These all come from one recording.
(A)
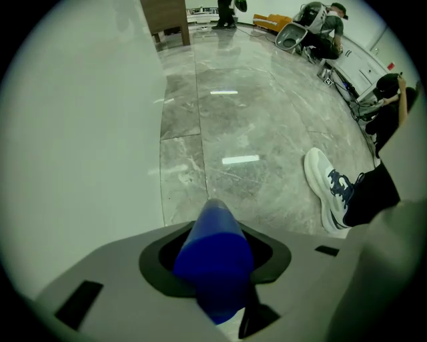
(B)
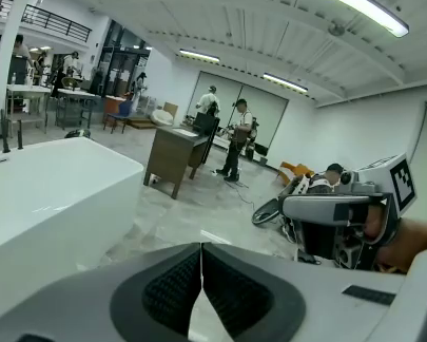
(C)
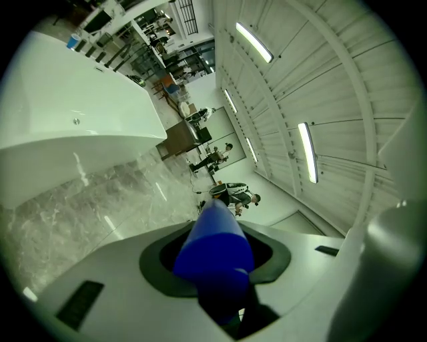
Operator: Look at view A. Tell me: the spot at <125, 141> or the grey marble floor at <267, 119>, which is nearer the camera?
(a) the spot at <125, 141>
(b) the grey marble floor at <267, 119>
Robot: a
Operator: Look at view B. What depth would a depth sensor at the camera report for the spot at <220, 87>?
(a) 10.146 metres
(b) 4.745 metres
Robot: b
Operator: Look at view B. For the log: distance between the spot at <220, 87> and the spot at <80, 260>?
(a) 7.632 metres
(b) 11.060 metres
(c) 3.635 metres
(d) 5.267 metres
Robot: d
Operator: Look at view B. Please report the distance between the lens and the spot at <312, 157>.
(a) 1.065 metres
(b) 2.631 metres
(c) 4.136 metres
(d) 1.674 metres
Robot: c
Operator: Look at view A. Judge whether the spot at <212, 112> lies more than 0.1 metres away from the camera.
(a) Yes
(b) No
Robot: a
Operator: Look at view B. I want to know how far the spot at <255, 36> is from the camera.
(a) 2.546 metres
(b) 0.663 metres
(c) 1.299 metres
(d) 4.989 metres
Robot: a
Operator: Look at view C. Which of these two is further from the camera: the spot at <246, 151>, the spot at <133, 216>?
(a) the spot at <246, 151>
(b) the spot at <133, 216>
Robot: a
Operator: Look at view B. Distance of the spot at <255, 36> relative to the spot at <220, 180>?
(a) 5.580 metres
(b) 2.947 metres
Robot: b
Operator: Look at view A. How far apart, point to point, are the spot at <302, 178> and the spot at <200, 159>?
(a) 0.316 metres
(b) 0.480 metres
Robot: a
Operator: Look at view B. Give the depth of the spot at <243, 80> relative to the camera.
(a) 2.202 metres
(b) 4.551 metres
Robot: b
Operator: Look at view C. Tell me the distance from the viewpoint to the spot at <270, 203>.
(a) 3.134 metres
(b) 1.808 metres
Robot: a
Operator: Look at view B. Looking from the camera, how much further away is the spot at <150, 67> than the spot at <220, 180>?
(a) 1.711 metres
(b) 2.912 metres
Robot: a
